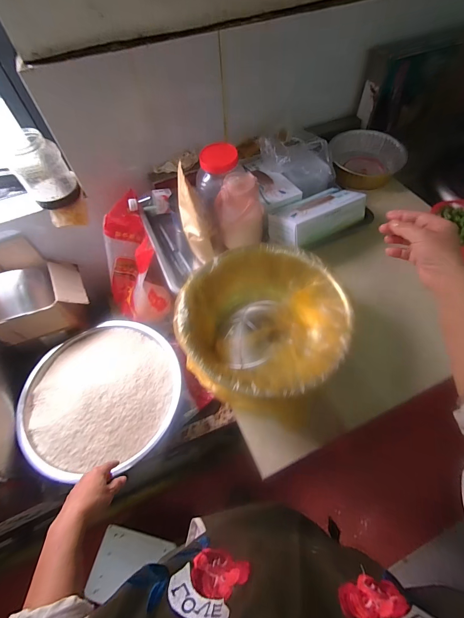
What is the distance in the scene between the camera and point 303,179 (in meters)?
0.778

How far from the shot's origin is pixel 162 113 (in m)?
0.791

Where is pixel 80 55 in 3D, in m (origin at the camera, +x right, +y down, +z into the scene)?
(-0.331, -0.555, 0.615)

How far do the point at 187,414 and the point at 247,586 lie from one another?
0.713 meters

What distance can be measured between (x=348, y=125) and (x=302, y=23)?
1.056ft

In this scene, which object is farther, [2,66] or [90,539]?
[90,539]

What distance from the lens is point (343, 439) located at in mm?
1156

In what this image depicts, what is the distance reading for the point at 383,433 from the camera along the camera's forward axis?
1.077 metres

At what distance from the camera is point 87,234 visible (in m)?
1.009

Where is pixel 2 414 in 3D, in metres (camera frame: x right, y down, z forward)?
(-0.871, 0.399, 1.067)

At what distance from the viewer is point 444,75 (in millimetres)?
865

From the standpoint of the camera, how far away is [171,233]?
86.9 centimetres

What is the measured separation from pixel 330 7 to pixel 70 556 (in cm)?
120.8

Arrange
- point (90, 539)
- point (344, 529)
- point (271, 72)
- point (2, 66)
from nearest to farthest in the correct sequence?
point (2, 66), point (271, 72), point (90, 539), point (344, 529)

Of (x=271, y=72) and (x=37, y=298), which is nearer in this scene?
(x=271, y=72)

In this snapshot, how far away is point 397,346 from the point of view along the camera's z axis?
0.610 meters

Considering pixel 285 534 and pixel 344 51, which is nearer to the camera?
pixel 285 534

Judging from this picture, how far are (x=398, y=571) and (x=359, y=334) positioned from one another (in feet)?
2.961

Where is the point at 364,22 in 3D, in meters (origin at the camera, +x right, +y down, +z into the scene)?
(0.350, -0.755, 0.742)

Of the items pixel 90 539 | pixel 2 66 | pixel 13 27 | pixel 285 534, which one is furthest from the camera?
pixel 90 539

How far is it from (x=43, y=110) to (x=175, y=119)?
33.1 cm

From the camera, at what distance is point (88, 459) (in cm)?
71.4

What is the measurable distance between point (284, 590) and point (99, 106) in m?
0.949
